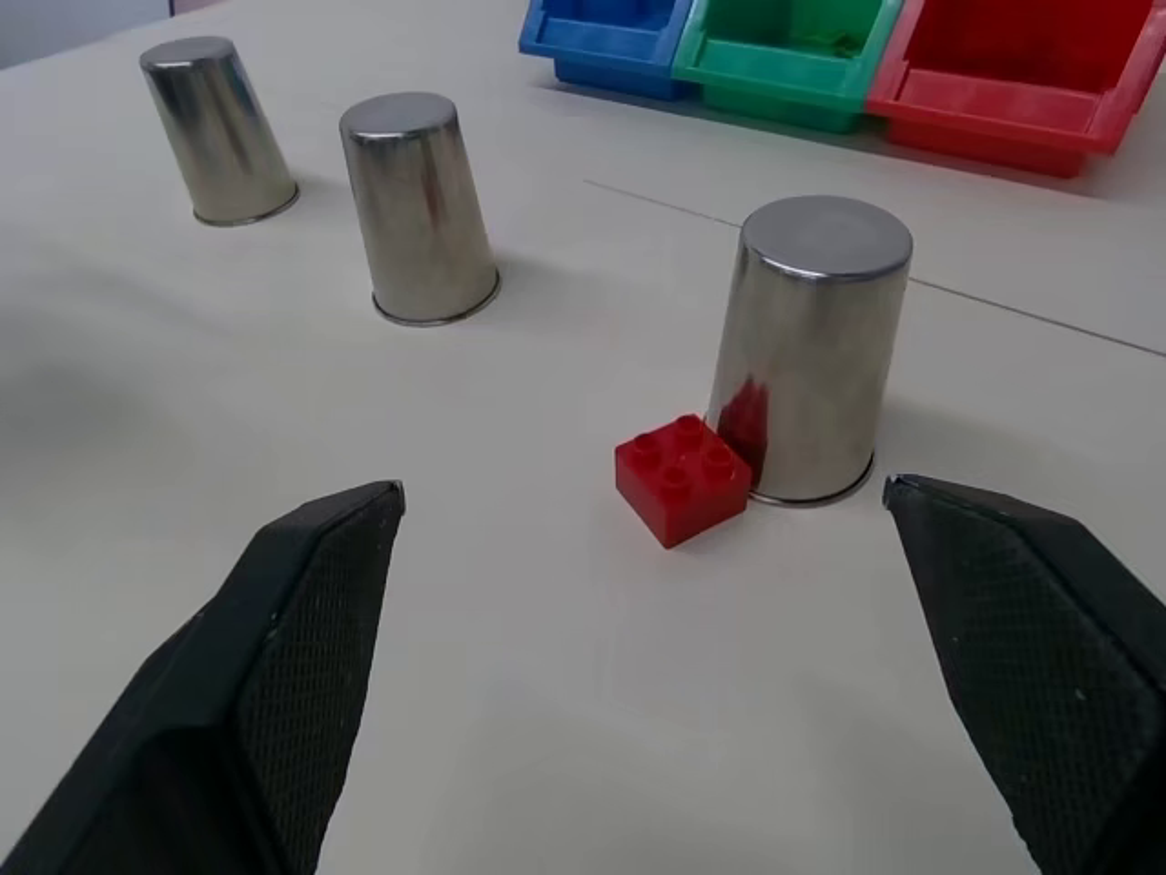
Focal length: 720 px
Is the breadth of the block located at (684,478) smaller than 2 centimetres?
No

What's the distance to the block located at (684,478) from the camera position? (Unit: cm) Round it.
About 21 centimetres

